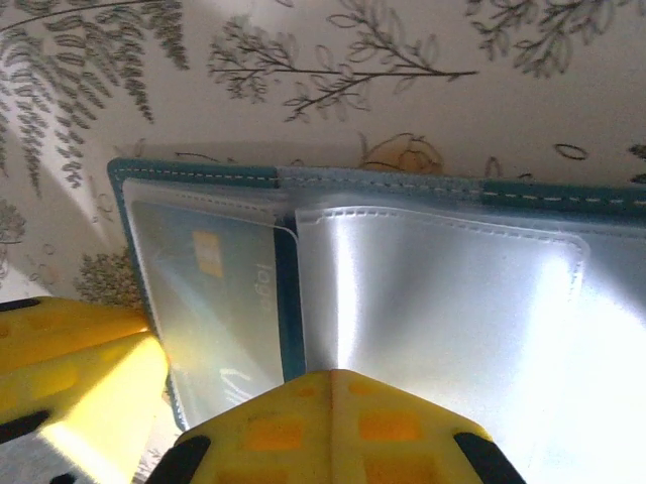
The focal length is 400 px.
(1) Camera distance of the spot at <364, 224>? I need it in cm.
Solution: Around 8.0 centimetres.
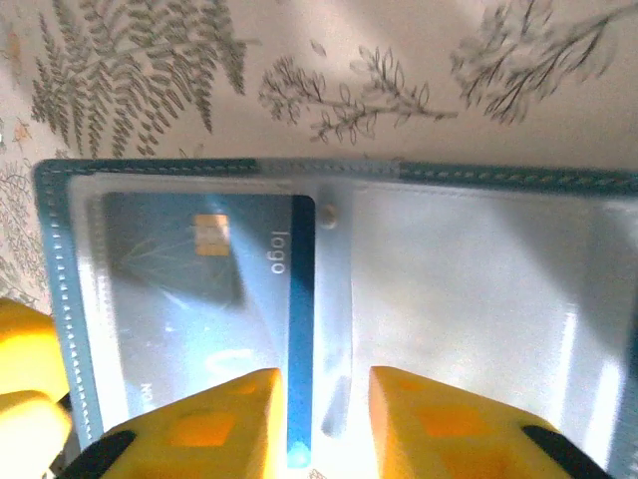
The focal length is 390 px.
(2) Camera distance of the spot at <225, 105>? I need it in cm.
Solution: Around 12.7 centimetres.
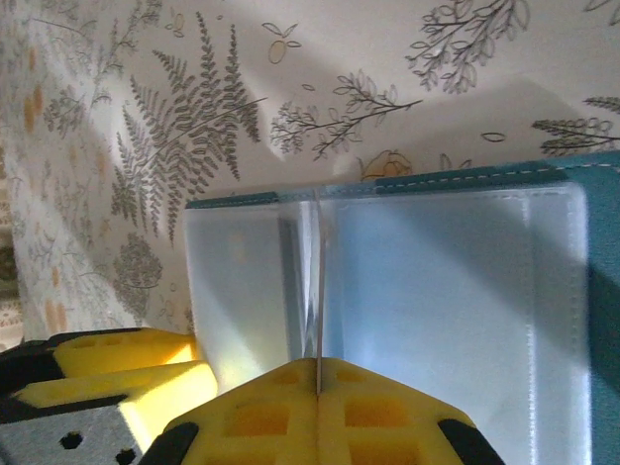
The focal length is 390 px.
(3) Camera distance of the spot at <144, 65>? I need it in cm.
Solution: Around 20.7 centimetres.
